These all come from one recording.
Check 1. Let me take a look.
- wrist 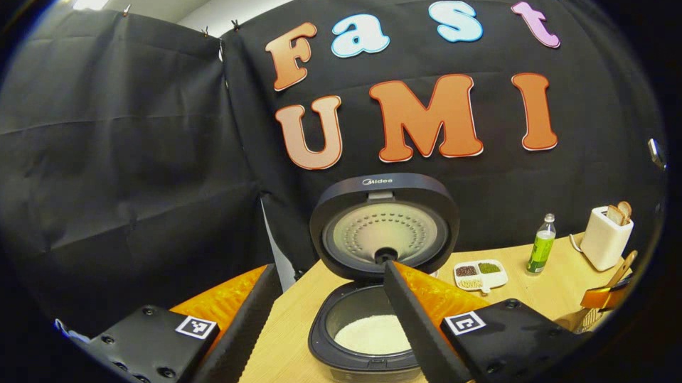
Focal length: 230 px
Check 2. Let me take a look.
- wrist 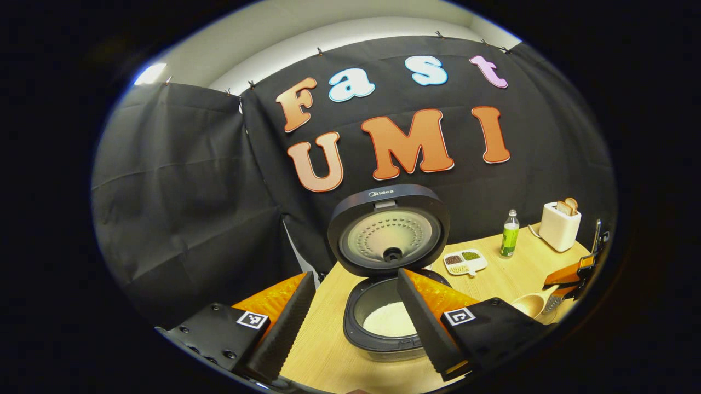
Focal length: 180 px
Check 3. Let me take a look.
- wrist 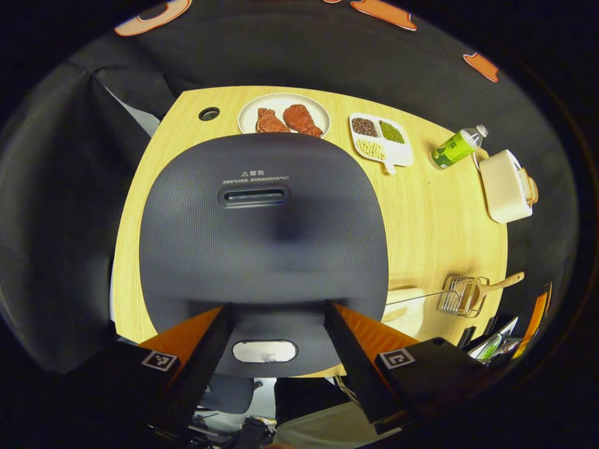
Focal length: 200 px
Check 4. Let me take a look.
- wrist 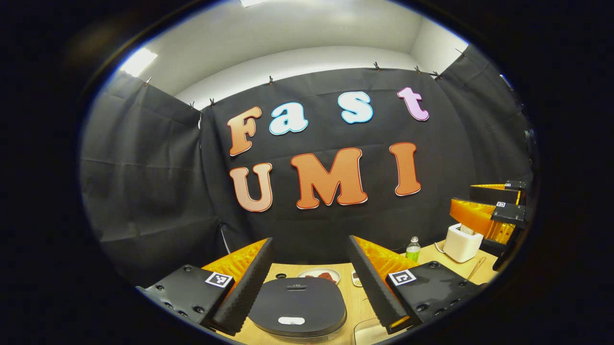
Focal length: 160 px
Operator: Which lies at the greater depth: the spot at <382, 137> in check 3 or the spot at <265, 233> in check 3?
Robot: The spot at <382, 137> in check 3 is further away.
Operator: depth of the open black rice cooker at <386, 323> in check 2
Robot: Estimated at 30.1 cm.
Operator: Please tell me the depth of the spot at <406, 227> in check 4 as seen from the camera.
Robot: Estimated at 65.0 cm.
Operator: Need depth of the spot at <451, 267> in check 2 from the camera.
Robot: 50.9 cm.
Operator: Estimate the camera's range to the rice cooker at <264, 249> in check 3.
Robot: 13.9 cm.
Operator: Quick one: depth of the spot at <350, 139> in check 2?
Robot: It's roughly 75.6 cm from the lens.
